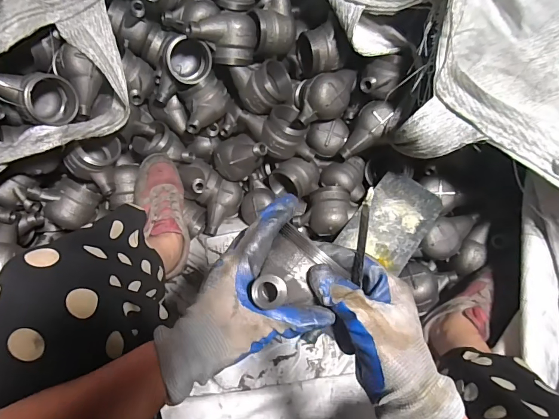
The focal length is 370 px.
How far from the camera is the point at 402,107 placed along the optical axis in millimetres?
668

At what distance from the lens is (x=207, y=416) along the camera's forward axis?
65.0cm

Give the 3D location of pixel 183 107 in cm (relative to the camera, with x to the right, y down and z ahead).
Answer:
(-18.8, -19.7, 71.5)

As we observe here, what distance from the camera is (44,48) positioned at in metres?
0.602

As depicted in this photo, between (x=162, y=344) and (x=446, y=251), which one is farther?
(x=446, y=251)

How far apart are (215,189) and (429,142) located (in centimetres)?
39.5

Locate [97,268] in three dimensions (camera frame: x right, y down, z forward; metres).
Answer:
(-0.164, 0.054, 0.323)

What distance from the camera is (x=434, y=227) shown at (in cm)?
70.8

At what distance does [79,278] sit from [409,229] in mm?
553

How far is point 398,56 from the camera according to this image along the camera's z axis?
648mm

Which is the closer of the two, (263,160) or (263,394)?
(263,394)

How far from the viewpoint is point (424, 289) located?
68.4cm

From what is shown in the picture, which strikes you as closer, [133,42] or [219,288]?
[219,288]

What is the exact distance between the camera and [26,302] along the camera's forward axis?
26.9cm

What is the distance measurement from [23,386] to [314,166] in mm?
585

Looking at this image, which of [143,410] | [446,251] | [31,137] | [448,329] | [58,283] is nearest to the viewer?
[143,410]

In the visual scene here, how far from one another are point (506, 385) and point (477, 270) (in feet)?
0.958

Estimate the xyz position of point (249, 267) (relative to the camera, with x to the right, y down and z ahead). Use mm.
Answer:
(-25, 47, 297)

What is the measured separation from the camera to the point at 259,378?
2.321 ft

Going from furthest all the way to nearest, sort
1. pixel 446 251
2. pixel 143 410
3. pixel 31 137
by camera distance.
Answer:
pixel 446 251
pixel 31 137
pixel 143 410

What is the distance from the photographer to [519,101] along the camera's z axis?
52.3 cm

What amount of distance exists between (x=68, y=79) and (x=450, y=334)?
0.757 metres

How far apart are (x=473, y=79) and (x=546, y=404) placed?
40.8 cm
